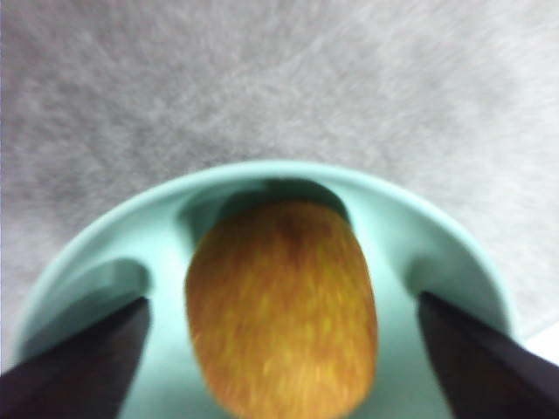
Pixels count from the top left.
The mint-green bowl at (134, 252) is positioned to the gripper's left.
